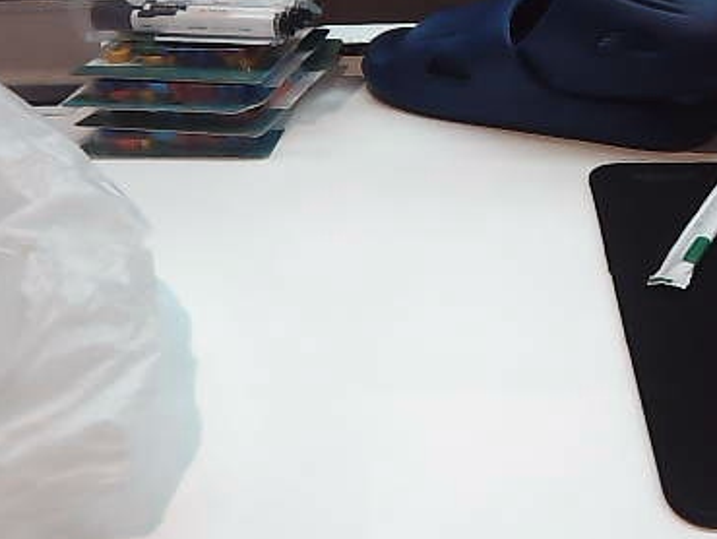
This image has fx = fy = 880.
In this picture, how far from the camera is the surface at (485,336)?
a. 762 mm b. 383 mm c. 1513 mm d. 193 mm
b

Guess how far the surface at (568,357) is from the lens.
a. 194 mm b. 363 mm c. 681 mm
b

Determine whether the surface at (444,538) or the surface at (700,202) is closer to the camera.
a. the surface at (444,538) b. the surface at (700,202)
a

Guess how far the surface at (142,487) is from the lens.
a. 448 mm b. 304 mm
b

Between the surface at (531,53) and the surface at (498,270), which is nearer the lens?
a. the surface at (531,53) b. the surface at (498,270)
b

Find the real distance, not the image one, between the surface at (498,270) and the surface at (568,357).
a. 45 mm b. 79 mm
b

